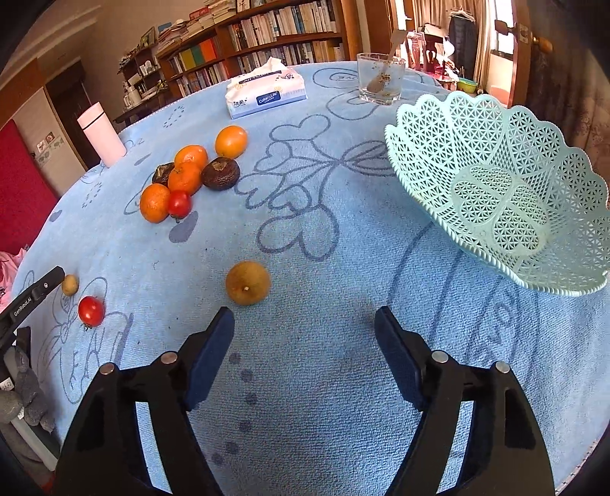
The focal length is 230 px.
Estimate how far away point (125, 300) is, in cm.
16.0
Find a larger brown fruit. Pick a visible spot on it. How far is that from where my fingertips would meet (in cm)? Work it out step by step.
Where the fingertips would meet: at (304, 314), depth ≈ 12.9 cm
Larger brown fruit: at (248, 283), depth ≈ 12.8 cm
Ahead = object depth - fingertip depth = 12.8 - 12.9 = -0.1 cm
Right of the fingertips ≈ -3.1 cm
Down from the fingertips ≈ -1.8 cm
Straight-line distance = √(ahead² + right² + down²) = √((-0.1)² + (-3.1)² + (-1.8)²) = 3.6 cm
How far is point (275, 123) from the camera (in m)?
0.277
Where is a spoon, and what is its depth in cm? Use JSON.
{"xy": [381, 78], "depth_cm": 24.9}
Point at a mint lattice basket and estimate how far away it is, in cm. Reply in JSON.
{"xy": [419, 168], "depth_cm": 16.1}
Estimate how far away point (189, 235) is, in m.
0.189
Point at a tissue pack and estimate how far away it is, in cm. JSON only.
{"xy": [265, 95], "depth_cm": 30.2}
